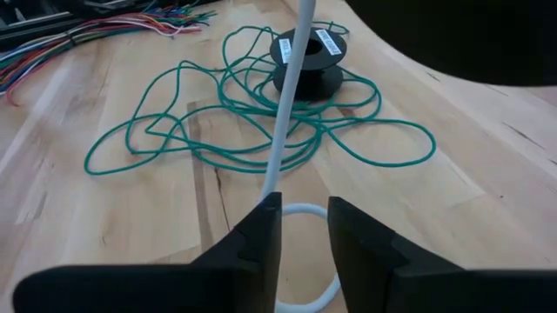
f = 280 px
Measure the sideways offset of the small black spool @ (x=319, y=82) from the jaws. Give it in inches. Right 1.0 inches.
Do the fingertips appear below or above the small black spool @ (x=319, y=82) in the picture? Below.
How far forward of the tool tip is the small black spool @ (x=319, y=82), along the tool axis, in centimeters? About 17.2 centimeters.
